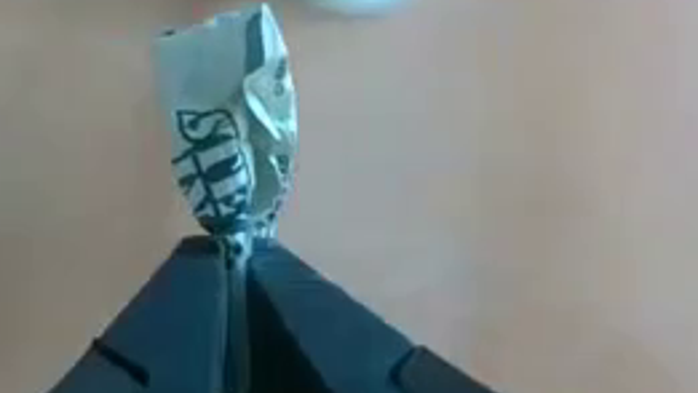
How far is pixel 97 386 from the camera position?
67mm

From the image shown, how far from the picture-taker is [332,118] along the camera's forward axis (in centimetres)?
14.0

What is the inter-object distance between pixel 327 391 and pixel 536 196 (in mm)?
85

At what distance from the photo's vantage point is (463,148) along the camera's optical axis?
0.15m

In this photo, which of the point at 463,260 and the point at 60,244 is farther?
the point at 463,260

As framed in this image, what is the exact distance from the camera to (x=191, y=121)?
107 mm

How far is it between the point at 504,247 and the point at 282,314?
0.07 metres

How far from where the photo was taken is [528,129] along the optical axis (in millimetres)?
151

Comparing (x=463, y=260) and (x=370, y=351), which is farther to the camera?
(x=463, y=260)

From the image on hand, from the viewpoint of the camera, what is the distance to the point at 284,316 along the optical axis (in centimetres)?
8.5

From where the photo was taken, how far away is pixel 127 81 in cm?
13.0

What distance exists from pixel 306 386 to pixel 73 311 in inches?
2.28

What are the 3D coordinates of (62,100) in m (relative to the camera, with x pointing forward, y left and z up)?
(0.126, 0.043, 0.015)

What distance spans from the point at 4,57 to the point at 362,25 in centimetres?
5.8

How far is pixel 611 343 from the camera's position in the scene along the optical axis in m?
0.15

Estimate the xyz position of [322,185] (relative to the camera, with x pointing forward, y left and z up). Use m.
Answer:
(0.139, 0.005, 0.002)

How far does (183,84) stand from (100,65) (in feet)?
0.09

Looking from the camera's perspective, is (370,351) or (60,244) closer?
(370,351)

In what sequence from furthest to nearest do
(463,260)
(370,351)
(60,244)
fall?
(463,260), (60,244), (370,351)

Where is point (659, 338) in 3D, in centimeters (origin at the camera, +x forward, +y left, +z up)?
(15.4, -4.8, -2.2)

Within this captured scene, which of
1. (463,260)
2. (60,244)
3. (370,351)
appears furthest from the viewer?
(463,260)

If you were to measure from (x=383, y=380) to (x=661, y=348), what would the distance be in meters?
0.09

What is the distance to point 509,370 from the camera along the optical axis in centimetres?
14.5
